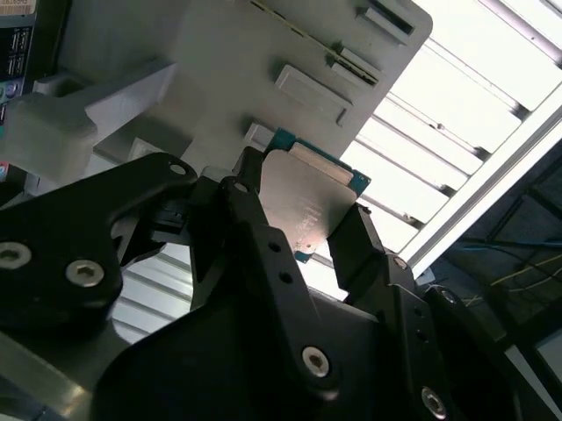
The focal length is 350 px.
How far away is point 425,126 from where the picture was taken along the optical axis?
0.273m

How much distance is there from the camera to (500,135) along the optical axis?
27.5 cm

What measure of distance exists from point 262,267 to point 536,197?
140.5 cm

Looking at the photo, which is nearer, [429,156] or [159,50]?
[159,50]

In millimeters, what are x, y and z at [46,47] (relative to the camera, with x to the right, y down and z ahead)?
(-160, -111, 236)

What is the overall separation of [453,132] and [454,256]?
1.193 meters

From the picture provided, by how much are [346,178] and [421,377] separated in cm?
8.6

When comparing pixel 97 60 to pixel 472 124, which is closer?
pixel 97 60

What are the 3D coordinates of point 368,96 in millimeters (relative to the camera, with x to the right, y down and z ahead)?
(65, -82, 253)

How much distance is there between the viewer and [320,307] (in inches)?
3.29

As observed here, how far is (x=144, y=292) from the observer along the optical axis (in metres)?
0.371

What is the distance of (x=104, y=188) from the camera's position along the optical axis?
84mm

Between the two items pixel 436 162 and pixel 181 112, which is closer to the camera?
pixel 181 112

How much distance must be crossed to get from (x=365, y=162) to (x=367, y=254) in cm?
17.5

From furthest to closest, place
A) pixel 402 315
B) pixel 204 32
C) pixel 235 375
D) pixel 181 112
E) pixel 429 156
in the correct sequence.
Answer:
pixel 429 156 → pixel 181 112 → pixel 204 32 → pixel 402 315 → pixel 235 375

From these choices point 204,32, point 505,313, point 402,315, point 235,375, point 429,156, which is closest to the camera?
point 235,375

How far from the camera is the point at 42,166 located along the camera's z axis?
13.8cm

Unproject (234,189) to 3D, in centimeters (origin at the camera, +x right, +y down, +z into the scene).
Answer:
(-1.4, -0.6, 10.6)

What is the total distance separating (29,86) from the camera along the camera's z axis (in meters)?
0.247

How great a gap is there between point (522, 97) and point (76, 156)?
29.9 cm

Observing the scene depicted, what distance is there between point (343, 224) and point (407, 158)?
0.167 m

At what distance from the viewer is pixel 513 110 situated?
26.5cm

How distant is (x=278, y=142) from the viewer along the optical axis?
135mm
